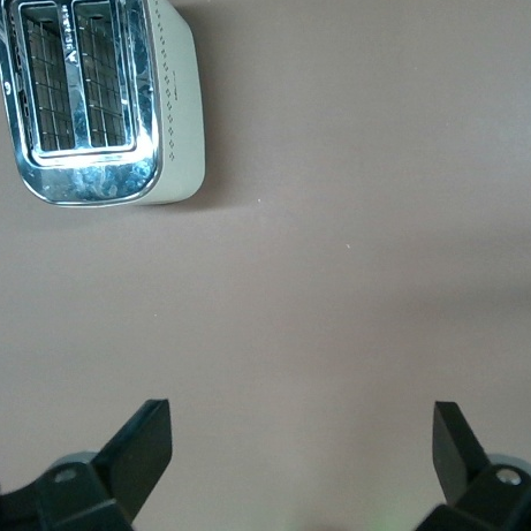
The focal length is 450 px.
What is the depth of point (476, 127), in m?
0.603
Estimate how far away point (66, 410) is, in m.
0.668
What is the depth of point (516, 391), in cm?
65.4
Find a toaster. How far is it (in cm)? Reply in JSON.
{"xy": [97, 53], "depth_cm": 45.2}
